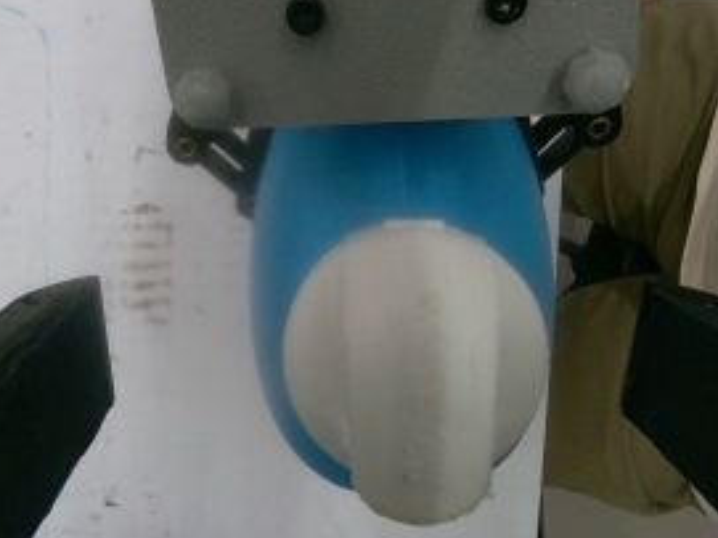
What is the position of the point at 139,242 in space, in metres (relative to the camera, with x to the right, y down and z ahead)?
(-0.130, -0.016, 0.330)

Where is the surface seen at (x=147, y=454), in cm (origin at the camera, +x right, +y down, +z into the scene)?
(-12.9, 11.2, 33.8)

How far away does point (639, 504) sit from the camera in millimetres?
453

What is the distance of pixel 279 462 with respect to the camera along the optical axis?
0.341 m

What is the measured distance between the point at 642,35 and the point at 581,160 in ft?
0.318

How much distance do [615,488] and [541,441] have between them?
144mm

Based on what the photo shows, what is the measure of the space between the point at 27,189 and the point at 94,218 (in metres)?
0.044

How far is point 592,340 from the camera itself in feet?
1.548

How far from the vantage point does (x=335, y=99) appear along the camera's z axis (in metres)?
0.086

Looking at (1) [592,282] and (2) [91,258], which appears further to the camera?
(1) [592,282]

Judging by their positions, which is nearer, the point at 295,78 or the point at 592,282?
the point at 295,78

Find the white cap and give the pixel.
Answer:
(414,372)

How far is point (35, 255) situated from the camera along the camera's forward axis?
0.328 m

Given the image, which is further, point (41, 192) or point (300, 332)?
point (41, 192)

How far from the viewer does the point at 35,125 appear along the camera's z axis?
0.324 m

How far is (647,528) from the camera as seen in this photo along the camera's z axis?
3.314ft

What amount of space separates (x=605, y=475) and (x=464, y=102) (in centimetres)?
43.2

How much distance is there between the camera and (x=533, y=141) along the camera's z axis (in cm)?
13.8
